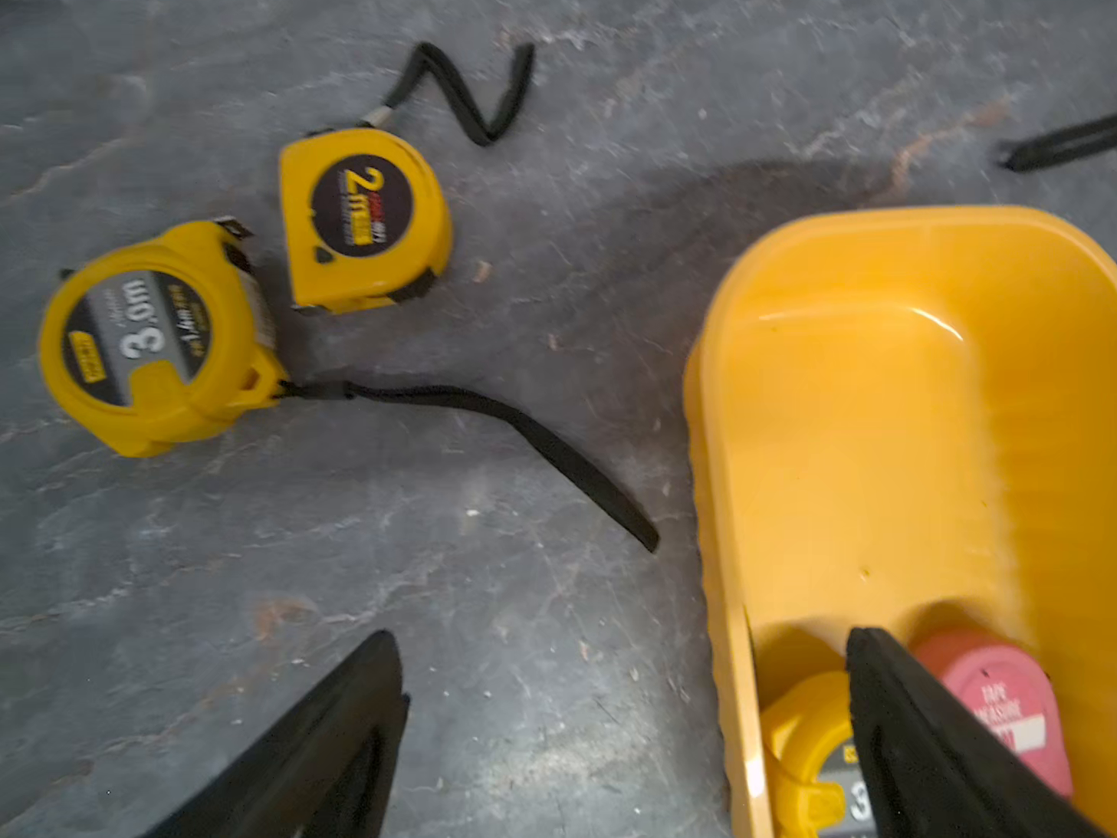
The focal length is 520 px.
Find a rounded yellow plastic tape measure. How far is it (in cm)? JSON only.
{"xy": [159, 363], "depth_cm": 15.7}
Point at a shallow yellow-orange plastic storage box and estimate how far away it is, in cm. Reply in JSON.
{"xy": [936, 449], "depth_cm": 22.5}
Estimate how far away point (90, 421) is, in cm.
15.4
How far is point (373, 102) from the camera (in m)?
0.210
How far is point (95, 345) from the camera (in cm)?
15.5
